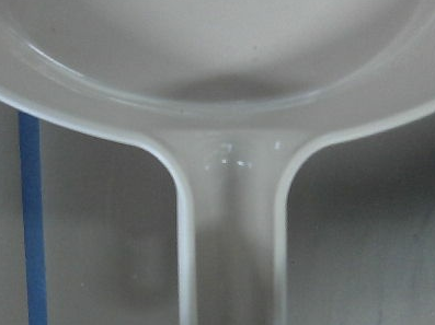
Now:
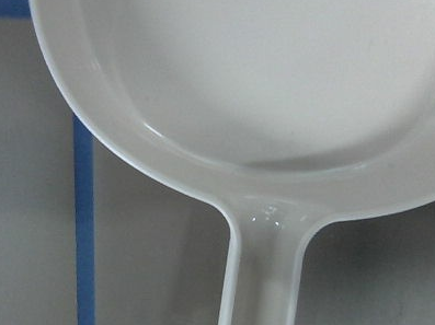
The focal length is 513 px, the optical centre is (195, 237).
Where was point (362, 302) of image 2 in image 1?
[326, 224]
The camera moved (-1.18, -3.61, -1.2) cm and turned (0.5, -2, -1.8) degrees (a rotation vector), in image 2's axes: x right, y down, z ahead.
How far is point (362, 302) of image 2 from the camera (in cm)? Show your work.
In image 1: (326, 224)
Lens distortion: small
With the camera's turn undone = (326, 224) rotated by (-0.5, 2, 1.8) degrees = (346, 233)
Parallax in y = 233 - 302 = -69 px
Pixels from centre = 233 - 237 = -4 px
Depth = (focal length · move down - pixels from centre · move ahead) / parallax = (513 · (-3.61) - (-4) · (-1.2)) / (-69) = (-1851.93 - 4.8) / (-69) = -1856.73 / (-69) = 26.9 cm
